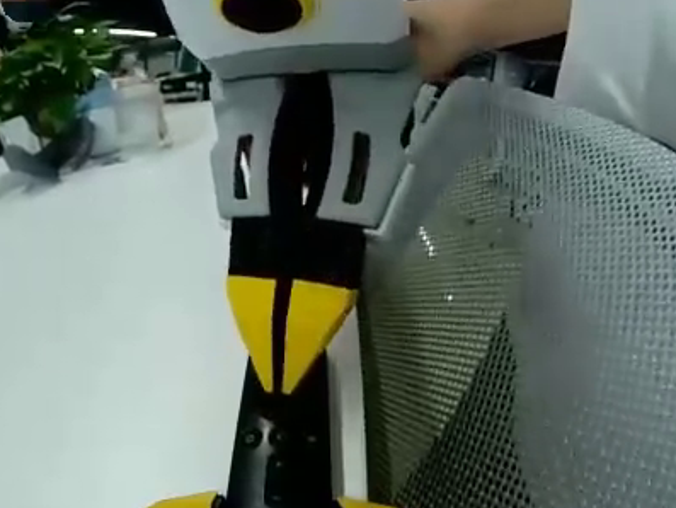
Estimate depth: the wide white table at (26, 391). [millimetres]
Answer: roughly 128 millimetres
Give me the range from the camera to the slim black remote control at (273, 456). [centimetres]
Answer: roughly 10.5 centimetres
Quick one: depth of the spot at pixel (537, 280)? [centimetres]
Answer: roughly 15.6 centimetres
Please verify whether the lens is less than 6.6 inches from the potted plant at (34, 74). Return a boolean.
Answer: false
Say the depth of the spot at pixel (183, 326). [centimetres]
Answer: roughly 18.9 centimetres
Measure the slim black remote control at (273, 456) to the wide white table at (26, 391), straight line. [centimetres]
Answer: roughly 14.6 centimetres
